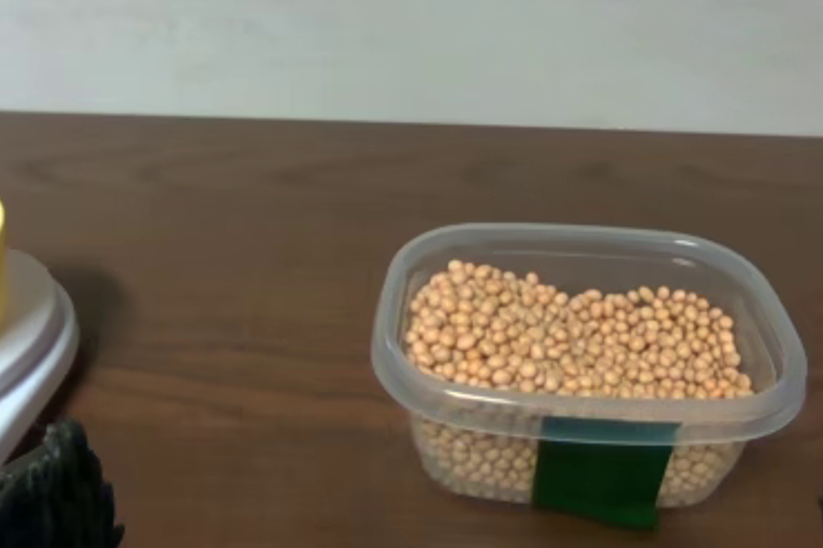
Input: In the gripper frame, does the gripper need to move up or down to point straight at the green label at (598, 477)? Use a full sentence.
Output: For pointing at the green label at (598, 477), the required vertical shift in the gripper's own frame is down.
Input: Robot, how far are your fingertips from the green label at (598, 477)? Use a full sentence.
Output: The straight-line distance between the gripper tips and the green label at (598, 477) is 193 mm.
